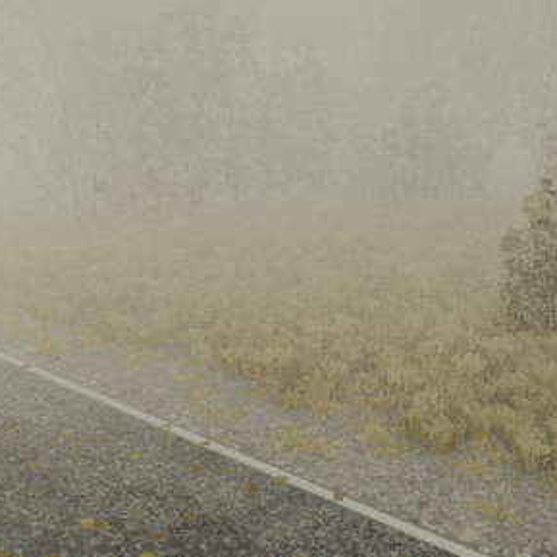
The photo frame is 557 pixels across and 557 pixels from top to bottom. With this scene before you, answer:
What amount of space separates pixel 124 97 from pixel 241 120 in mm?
4624

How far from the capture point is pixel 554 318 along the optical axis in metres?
9.89

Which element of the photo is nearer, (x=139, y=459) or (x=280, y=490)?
(x=280, y=490)

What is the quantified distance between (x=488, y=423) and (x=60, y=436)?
531 centimetres

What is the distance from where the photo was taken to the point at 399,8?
27.9 meters

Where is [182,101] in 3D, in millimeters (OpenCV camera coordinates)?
(-3230, -5850, 22011)

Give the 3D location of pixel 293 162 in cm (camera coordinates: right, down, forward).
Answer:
(68, -454, 2598)

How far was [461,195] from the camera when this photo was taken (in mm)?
27560

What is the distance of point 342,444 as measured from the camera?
758 cm

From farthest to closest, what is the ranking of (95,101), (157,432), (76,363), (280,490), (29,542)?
(95,101) → (76,363) → (157,432) → (280,490) → (29,542)

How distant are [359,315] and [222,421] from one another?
16.5 feet

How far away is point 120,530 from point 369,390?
448 centimetres

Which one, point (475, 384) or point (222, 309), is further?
point (222, 309)

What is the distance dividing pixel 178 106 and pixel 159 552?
18.2 meters

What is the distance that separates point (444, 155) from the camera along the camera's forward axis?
27.2m

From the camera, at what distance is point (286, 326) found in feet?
38.8

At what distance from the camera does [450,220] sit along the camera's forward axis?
69.9 ft

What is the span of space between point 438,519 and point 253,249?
1201 centimetres

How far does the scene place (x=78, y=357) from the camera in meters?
10.4

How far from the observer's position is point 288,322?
11730 millimetres

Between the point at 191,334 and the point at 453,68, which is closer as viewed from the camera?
the point at 191,334

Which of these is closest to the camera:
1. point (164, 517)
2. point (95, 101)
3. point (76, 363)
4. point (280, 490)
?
point (164, 517)
